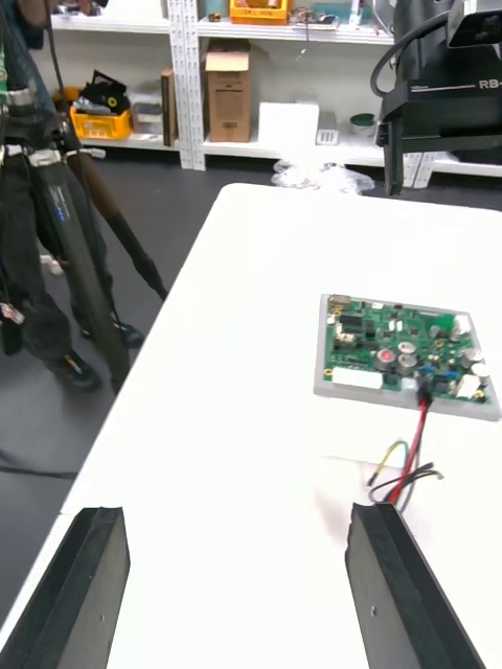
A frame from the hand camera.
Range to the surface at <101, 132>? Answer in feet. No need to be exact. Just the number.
9
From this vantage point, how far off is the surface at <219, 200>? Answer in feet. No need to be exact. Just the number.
4
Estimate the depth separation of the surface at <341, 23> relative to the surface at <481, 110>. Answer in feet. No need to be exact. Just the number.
6
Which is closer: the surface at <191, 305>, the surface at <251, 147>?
surface at <191, 305>
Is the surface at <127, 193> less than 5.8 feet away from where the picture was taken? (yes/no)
no
